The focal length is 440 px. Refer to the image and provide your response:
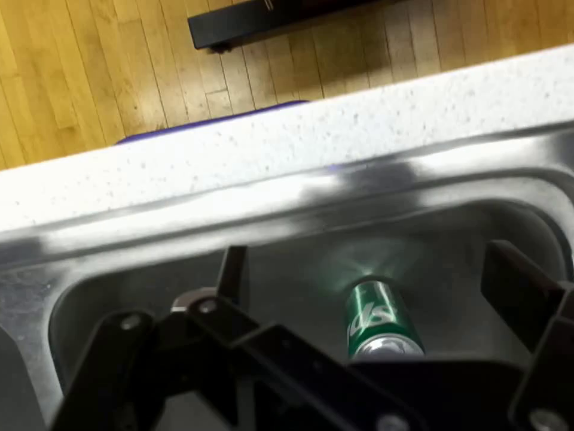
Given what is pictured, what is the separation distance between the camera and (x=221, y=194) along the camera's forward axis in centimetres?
28.0

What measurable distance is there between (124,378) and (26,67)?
131.6 cm

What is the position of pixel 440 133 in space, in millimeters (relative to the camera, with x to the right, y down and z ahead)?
(94, -50, 270)

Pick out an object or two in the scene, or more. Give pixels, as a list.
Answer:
- can [378, 312]

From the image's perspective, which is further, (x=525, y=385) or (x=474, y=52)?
(x=474, y=52)

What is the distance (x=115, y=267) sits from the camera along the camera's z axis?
292mm

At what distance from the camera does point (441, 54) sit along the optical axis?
41.44 inches

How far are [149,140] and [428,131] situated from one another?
0.569 ft

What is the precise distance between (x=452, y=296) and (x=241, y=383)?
328 mm

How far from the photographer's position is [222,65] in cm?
110.8

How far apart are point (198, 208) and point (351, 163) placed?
0.333ft

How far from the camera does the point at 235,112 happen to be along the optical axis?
44.29 inches

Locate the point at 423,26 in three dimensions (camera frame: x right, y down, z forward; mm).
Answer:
(322, -449, 1045)

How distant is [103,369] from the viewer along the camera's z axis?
0.092 meters

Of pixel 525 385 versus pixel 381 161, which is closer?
pixel 525 385

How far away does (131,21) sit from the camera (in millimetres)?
1107

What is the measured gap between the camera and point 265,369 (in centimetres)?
8.7

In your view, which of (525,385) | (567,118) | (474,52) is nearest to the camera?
(525,385)
